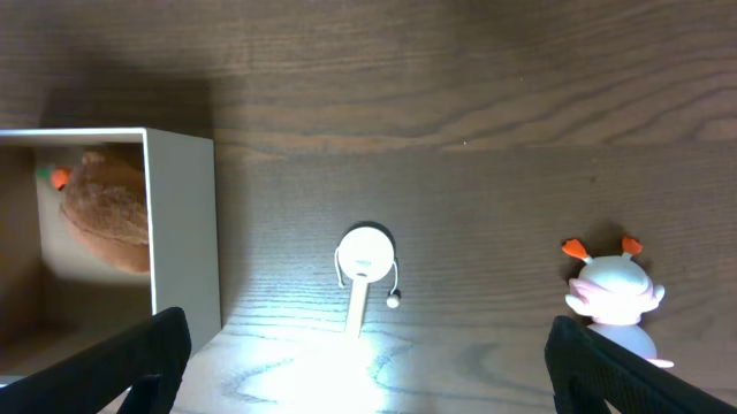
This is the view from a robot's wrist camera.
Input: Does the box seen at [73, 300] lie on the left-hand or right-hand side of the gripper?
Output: Left
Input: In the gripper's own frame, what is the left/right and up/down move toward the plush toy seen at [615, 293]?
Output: 19.8 cm right, then 11.5 cm down
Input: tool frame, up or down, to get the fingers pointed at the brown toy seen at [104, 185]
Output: Down
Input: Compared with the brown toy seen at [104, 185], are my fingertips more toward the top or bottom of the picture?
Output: Bottom
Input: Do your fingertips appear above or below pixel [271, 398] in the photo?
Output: Above
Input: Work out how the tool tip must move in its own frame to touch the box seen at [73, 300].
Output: 29.2 cm left, then 16.8 cm down, then 22.2 cm forward
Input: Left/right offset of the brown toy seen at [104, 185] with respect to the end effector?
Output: 20.0 cm left
